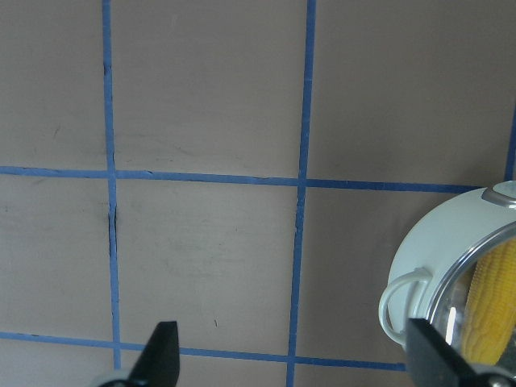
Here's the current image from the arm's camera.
Query: Is the corn near (489, 314) within a radius of 10 centimetres around the gripper fingertips?
[1] No
[2] Yes
Result: [1]
